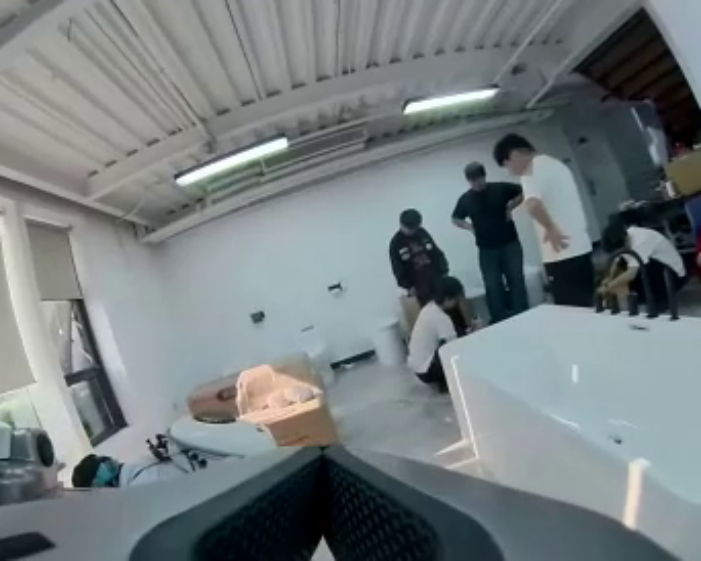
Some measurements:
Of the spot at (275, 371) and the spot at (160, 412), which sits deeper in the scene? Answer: the spot at (160, 412)
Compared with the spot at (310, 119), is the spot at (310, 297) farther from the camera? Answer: yes
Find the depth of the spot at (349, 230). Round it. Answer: 4.2 m
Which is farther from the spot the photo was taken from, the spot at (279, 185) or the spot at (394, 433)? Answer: the spot at (279, 185)
